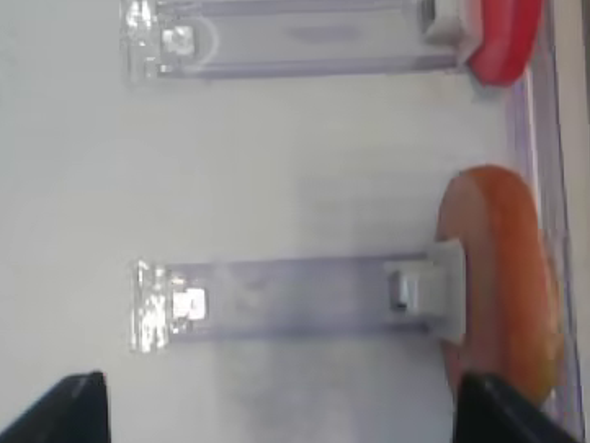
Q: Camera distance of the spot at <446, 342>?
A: About 31.6 cm from the camera.
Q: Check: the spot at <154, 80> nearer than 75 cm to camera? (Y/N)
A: Y
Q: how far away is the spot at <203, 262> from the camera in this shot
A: Roughly 34.1 cm.
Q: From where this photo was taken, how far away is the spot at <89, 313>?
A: Around 33.7 cm.
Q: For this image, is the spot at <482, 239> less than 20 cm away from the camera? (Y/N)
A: N
